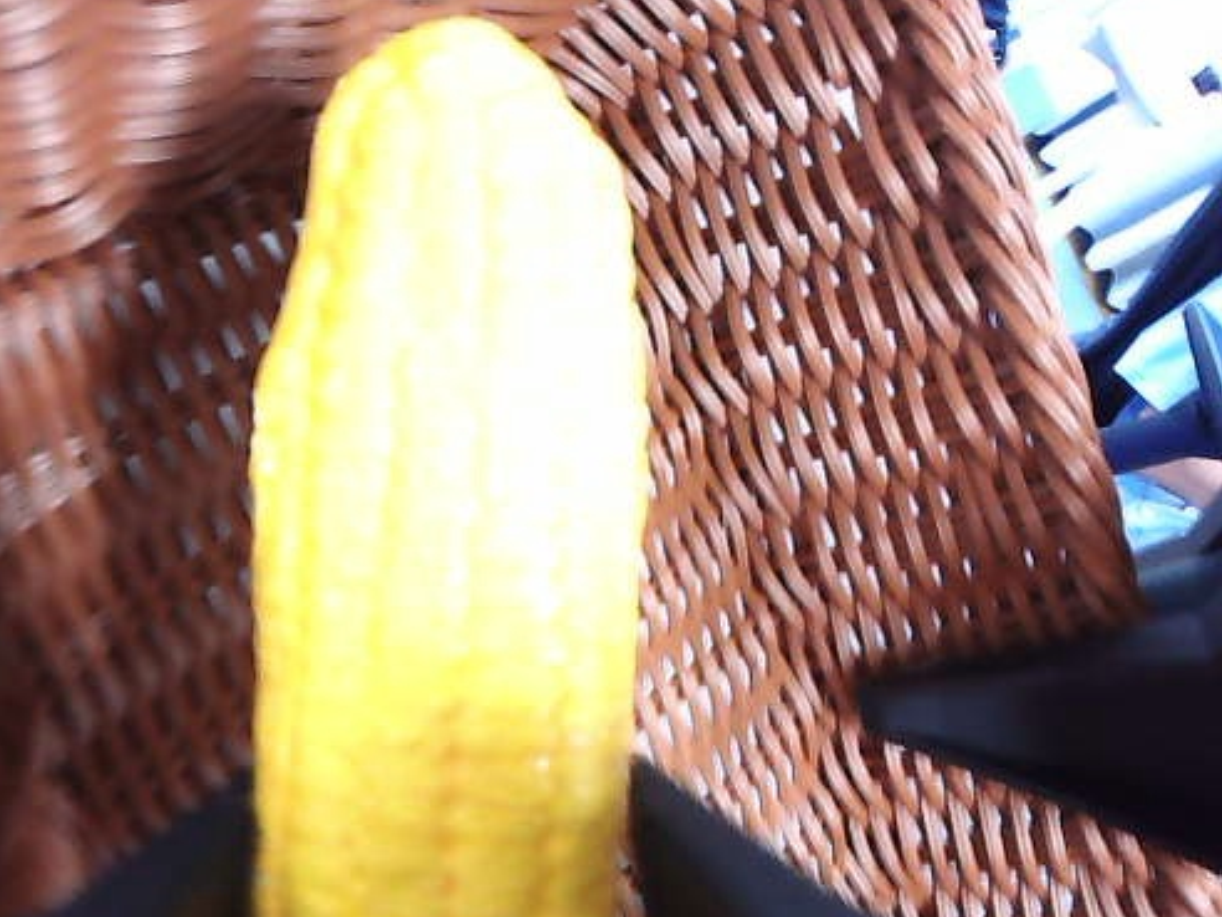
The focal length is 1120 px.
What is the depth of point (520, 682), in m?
0.122
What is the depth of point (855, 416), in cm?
20.9
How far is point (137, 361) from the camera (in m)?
0.202
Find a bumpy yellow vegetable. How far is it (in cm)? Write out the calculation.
Pixel: (443, 595)
Edge pixels: (254, 586), (639, 600)
Span in pixels = √((639 - 254)² + (600 - 586)²) = 385 px
Physical span ≈ 4.3 cm
Distance from the camera = focal length · physical span / span in pixels = 1120 · 4.3 / 385 = 12.5 cm
